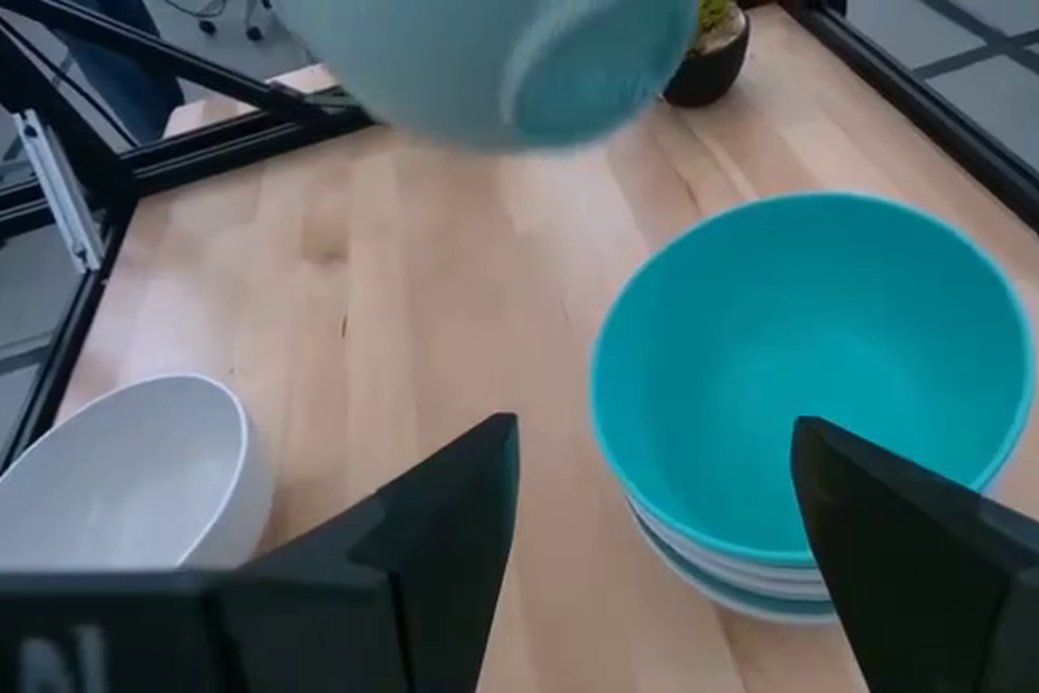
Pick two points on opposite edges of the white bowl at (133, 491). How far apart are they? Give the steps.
Actual span ≈ 14.4 cm
Edges: (2, 475), (268, 470)
Span in the image = √((268 − 2)² + (475 − 470)²) = 266 px
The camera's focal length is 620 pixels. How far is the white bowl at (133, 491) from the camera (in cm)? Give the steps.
Depth = focal length × actual span / span in the image = 620 × 14.4 / 266 = 33.6 cm
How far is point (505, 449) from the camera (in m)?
0.09
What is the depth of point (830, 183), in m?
0.48
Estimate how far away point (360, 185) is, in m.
0.59
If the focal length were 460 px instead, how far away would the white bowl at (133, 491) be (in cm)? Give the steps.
Depth = focal length × actual span / span in the image = 460 × 14.4 / 266 = 24.9 cm
